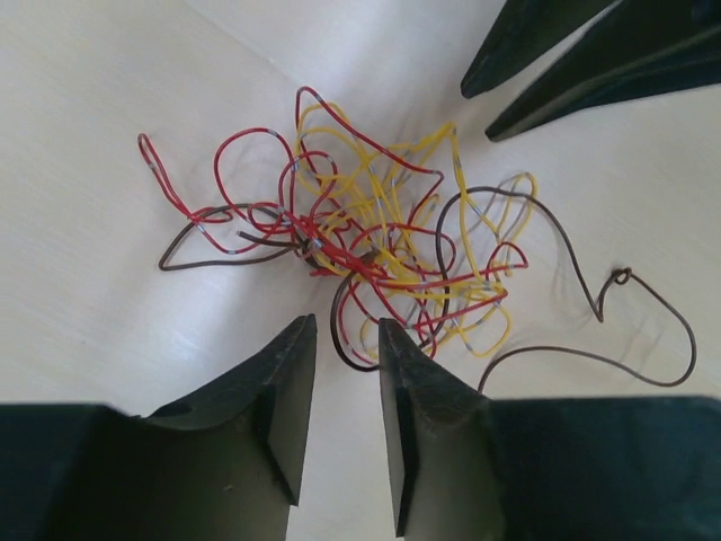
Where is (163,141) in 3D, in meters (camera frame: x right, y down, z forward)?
(-0.082, -0.056, 0.180)

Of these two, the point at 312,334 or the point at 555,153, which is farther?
the point at 555,153

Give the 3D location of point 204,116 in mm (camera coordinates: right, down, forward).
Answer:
(-66, -66, 182)

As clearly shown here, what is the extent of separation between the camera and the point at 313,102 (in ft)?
0.617

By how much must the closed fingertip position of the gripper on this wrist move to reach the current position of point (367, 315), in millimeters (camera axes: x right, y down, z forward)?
(8, 1, 51)

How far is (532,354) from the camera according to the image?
0.216 meters

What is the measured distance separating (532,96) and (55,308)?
195 millimetres

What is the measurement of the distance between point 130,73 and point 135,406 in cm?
13.8

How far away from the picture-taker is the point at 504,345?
0.700 feet

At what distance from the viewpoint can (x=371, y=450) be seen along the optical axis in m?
0.207

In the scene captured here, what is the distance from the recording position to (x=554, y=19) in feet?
0.389

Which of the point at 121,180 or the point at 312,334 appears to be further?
the point at 121,180

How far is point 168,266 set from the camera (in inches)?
7.25

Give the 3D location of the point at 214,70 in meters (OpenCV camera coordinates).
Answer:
(-0.062, -0.085, 0.181)

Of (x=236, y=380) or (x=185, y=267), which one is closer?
(x=236, y=380)

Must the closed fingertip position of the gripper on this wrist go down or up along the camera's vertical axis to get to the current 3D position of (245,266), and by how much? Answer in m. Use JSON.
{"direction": "up", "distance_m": 0.021}

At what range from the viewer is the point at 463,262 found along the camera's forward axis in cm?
20.6

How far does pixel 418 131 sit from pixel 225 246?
98 mm

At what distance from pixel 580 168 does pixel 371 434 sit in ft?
0.531

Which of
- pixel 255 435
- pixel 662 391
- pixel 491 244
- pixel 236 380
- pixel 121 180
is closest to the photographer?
pixel 255 435

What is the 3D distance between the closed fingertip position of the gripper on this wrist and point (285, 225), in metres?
0.061

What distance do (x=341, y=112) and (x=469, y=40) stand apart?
0.067 meters

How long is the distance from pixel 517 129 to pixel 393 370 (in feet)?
0.308

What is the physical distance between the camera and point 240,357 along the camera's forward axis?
19.3cm

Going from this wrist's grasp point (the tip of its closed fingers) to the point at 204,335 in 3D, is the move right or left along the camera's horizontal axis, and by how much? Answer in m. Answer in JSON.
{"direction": "left", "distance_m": 0.063}

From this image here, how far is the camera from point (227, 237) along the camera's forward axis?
18.7 centimetres

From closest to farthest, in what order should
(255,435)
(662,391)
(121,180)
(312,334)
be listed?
1. (255,435)
2. (312,334)
3. (121,180)
4. (662,391)
